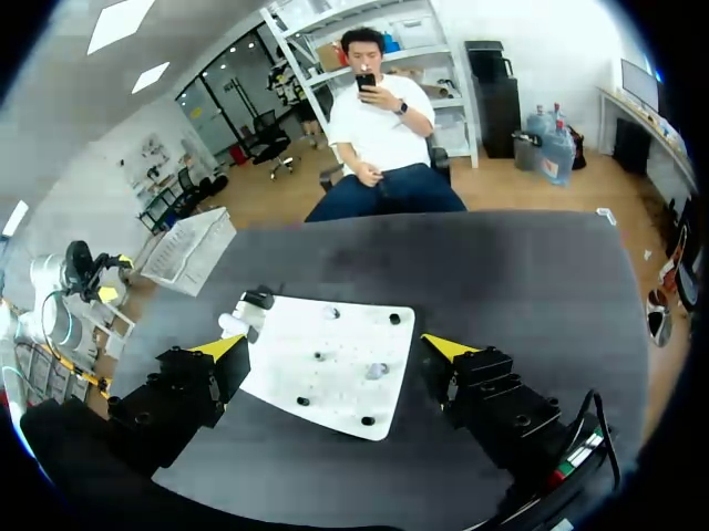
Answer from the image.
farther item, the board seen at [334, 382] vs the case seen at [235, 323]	the case
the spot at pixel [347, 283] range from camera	13.4 in
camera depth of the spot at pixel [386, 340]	10.0 in
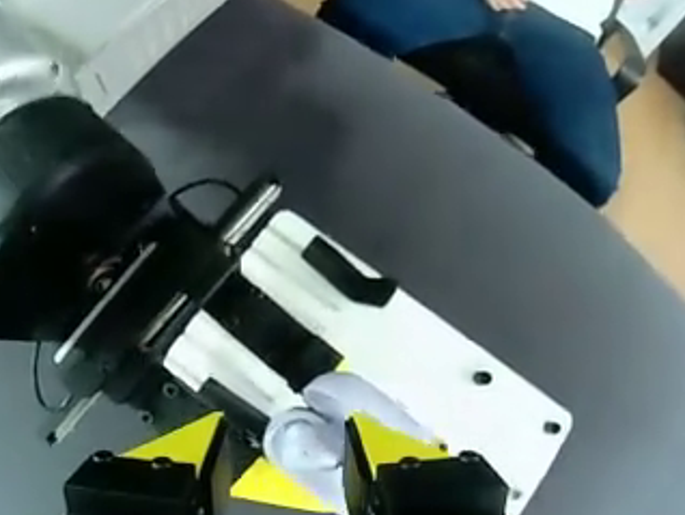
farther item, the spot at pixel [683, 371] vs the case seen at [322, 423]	the spot at pixel [683, 371]
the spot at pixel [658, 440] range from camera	13.6 in
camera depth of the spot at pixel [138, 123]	14.0 in
